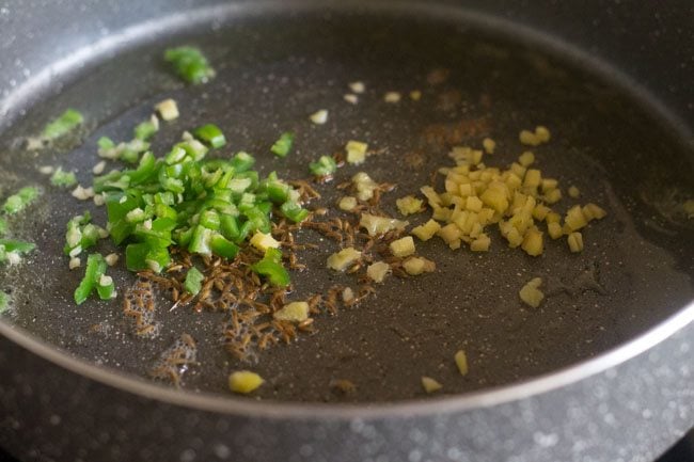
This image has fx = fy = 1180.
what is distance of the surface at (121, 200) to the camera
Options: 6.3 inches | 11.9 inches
11.9 inches
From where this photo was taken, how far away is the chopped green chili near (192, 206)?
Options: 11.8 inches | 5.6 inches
11.8 inches
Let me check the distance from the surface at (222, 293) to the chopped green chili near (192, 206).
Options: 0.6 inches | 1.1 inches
1.1 inches
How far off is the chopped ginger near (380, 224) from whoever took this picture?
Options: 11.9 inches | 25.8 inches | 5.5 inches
11.9 inches
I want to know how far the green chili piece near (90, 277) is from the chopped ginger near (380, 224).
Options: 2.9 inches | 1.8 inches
2.9 inches
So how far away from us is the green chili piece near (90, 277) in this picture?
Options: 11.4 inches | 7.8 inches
11.4 inches
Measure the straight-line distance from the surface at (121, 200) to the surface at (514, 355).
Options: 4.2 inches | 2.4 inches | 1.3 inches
4.2 inches
